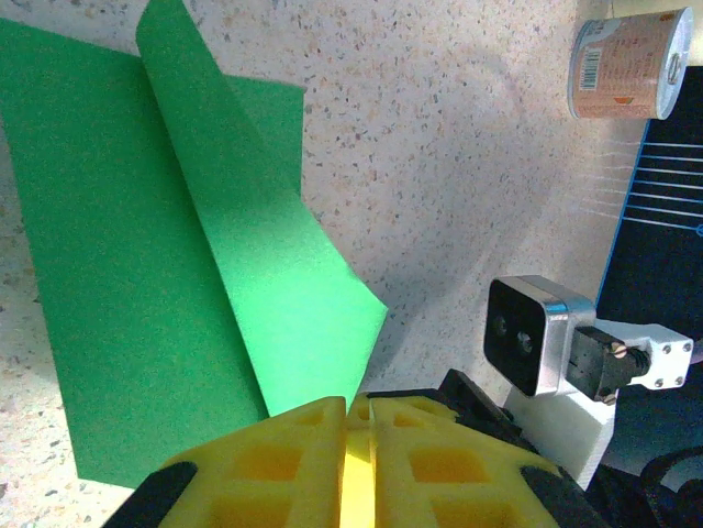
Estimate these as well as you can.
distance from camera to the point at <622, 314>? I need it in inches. 24.5 inches
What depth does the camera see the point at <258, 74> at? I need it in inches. 5.5 inches
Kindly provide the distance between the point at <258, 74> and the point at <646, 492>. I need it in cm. 24.9 centimetres
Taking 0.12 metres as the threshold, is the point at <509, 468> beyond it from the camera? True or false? false
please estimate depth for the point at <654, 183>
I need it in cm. 60.4 centimetres
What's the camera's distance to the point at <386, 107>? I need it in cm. 18.9 centimetres
